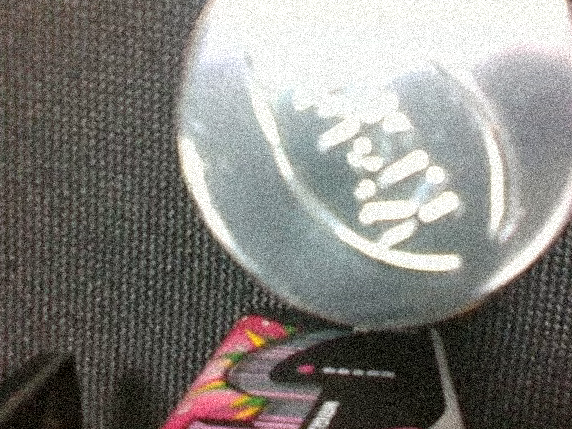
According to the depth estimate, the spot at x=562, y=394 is 5.1in from the camera.
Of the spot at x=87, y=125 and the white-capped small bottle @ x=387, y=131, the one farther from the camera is the spot at x=87, y=125.
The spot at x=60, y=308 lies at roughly 5.7in from the camera.
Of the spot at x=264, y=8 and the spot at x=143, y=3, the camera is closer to the spot at x=264, y=8.
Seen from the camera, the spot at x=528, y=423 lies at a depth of 5.2in.
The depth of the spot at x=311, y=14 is 2.0in.
